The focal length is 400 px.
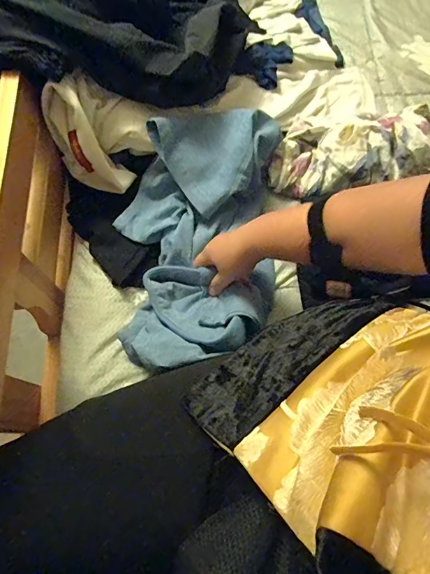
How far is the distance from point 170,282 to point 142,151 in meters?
0.20

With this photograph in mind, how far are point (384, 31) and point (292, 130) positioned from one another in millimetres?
327

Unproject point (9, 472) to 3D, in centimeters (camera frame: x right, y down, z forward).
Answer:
(-23.1, 20.8, 44.8)

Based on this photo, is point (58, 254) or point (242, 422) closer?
point (242, 422)

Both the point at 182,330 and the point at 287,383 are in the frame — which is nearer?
the point at 287,383

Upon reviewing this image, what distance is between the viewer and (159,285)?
56.1 cm

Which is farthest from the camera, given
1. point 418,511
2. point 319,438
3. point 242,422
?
point 242,422

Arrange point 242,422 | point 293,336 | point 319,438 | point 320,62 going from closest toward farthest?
1. point 319,438
2. point 242,422
3. point 293,336
4. point 320,62

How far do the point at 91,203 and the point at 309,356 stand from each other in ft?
1.40

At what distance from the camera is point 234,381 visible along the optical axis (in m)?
0.41

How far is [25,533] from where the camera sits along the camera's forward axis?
41.1 cm

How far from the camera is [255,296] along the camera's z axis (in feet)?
1.89

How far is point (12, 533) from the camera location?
16.27 inches

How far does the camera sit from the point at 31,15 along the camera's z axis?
0.48 m

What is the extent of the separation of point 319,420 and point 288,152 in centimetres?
46.0

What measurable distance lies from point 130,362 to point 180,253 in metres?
0.17

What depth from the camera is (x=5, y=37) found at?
1.581ft

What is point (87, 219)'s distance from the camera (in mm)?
620

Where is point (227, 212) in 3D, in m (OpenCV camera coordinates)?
(0.020, -0.113, 0.607)

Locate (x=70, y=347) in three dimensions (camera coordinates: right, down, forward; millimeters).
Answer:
(-203, 85, 560)

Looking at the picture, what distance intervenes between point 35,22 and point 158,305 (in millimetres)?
380

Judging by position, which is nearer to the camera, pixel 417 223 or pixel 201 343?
pixel 417 223

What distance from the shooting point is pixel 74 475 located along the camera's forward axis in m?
0.43
